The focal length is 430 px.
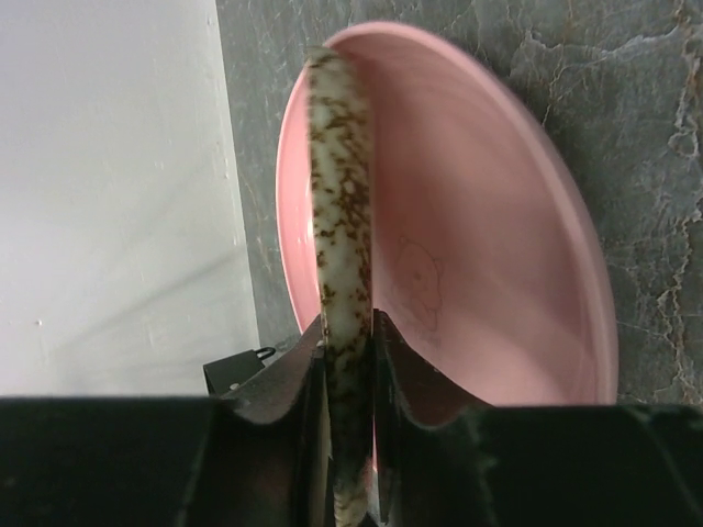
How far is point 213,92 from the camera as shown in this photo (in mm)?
402

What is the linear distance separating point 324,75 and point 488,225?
73 mm

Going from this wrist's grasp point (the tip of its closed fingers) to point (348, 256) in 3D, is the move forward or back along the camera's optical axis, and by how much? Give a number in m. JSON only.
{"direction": "back", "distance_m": 0.039}

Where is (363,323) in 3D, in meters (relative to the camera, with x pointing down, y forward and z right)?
(0.015, 0.112, 0.001)

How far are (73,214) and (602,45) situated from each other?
1.375ft

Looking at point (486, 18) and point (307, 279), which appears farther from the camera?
point (307, 279)

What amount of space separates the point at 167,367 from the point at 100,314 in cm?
9.6

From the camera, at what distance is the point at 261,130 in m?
0.323

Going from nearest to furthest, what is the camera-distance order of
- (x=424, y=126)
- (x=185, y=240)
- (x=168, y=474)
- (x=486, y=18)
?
1. (x=168, y=474)
2. (x=486, y=18)
3. (x=424, y=126)
4. (x=185, y=240)

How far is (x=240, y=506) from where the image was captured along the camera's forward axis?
0.043 metres

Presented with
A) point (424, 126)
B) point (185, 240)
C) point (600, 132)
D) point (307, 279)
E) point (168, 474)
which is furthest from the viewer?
point (185, 240)

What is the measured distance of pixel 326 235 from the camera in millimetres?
108

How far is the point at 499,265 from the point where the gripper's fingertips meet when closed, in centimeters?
5.4

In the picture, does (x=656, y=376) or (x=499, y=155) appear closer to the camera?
(x=656, y=376)

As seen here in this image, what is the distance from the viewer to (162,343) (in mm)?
468

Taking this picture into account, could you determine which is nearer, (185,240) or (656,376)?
(656,376)

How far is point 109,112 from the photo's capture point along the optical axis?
0.367 meters

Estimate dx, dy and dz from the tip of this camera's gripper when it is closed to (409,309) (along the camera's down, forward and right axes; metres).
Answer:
(0.002, 0.053, 0.026)

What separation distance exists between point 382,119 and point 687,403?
0.450ft

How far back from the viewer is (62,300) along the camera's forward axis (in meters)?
0.402

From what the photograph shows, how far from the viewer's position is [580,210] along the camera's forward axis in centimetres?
9.1

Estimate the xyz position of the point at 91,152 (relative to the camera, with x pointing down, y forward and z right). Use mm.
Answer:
(-99, 371, -231)

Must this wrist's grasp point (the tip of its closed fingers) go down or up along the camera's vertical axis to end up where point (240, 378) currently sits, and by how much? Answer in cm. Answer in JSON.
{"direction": "down", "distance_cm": 8.6}

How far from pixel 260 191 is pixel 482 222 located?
0.806 ft

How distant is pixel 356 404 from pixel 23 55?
387mm

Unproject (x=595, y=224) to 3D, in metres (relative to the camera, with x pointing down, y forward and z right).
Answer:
(-0.011, 0.117, 0.065)

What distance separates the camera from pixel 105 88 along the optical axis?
1.179 feet
